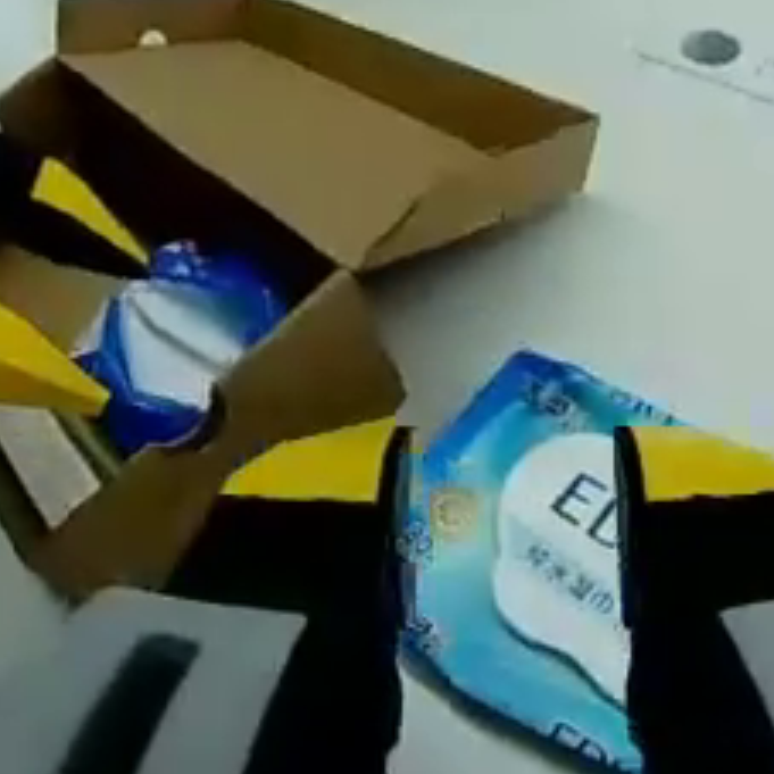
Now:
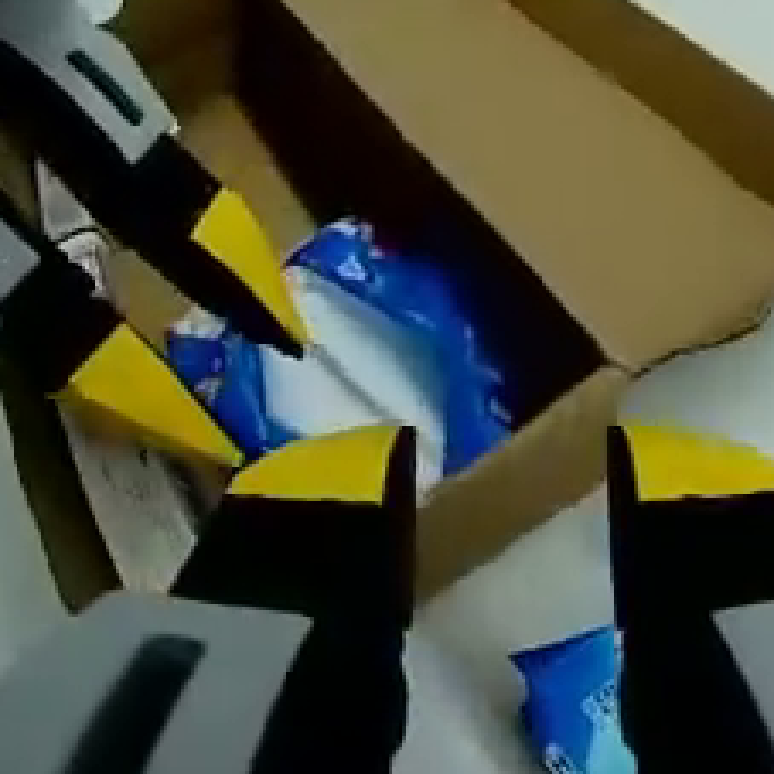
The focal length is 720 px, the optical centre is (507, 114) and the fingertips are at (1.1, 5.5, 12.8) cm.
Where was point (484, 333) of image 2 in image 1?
[275, 289]
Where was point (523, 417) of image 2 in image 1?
[281, 320]
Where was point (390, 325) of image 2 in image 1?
[208, 298]
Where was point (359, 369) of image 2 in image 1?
[193, 337]
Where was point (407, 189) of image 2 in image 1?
[211, 204]
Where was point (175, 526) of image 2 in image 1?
[76, 468]
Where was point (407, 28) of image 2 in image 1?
[204, 93]
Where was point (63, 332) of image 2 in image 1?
out of view
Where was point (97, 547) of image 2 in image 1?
[22, 496]
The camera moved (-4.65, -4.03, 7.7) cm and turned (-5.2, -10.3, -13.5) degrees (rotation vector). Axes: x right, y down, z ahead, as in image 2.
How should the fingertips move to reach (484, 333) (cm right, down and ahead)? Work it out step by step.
In image 1: (275, 289)
Lens distortion: significant, but it mostly cancels in the depth
Without the rotation = (275, 289) rotated by (5.2, 10.3, 13.5) degrees = (388, 175)
Disparity in y = 175 - 333 = -158 px
Pixels from centre = 175 - 114 = 61 px
Depth = (focal length · move down - pixels from centre · move ahead) / disparity = (720 · (-4.03) - 61 · 7.7) / (-158) = (-2901.6 - 469.7) / (-158) = -3371.3 / (-158) = 21.3 cm
Right of the camera ≈ -0.7 cm
Down from the camera ≈ 6.7 cm
Offset = (right, down, depth) - fingertips = (-0.7, 6.7, 21.3) - (1.1, 5.5, 12.8) = (-1.8, 1.2, 8.5) cm
Between the fingers? no
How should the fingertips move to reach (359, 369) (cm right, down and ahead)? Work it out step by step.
In image 1: (193, 337)
Lens distortion: significant, but it mostly cancels in the depth
Without the rotation = (193, 337) rotated by (5.2, 10.3, 13.5) degrees = (309, 198)
Disparity in y = 198 - 369 = -171 px
Pixels from centre = 198 - 114 = 84 px
Depth = (focal length · move down - pixels from centre · move ahead) / disparity = (720 · (-4.03) - 84 · 7.7) / (-171) = (-2901.6 - 646.8) / (-171) = -3548.4 / (-171) = 20.8 cm
Right of the camera ≈ -4.5 cm
Down from the camera ≈ 7.9 cm
Offset = (right, down, depth) - fingertips = (-4.5, 7.9, 20.8) - (1.1, 5.5, 12.8) = (-5.6, 2.4, 8.0) cm
Between the fingers? no
